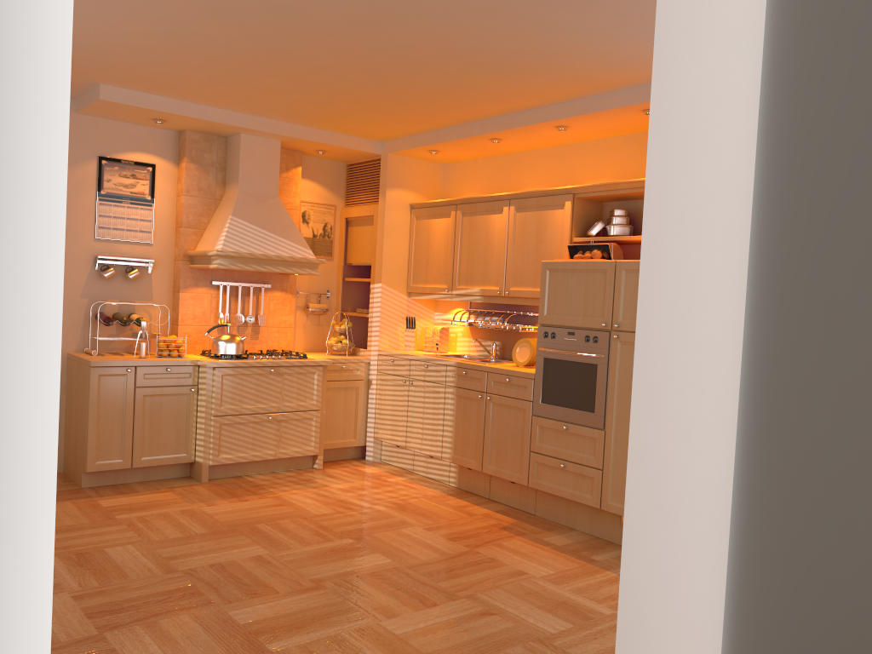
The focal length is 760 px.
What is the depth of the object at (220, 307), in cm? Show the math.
Edge pixels: (220, 283), (221, 324)
Physical span ≈ 32.0 cm
Span in the image = √((221 − 220)² + (324 − 283)²) = 41 px
Distance from the camera = focal length × physical span ÷ span in the image = 760 × 32.0 ÷ 41 = 593.2 cm
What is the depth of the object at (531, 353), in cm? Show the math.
Edge pixels: (531, 338), (530, 365)
Physical span ≈ 19.3 cm
Span in the image = √((531 − 530)² + (365 − 338)²) = 27 px
Distance from the camera = focal length × physical span ÷ span in the image = 760 × 19.3 ÷ 27 = 543.3 cm
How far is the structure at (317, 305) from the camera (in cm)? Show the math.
Edge pixels: (296, 295), (330, 295)
Physical span ≈ 30.1 cm
Span in the image = 330 − 296 = 34 px
Distance from the camera = focal length × physical span ÷ span in the image = 760 × 30.1 ÷ 34 = 672.8 cm
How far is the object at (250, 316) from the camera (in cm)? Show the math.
Edge pixels: (250, 286), (250, 324)
Physical span ≈ 30.7 cm
Span in the image = 324 − 286 = 38 px
Distance from the camera = focal length × physical span ÷ span in the image = 760 × 30.7 ÷ 38 = 614.0 cm
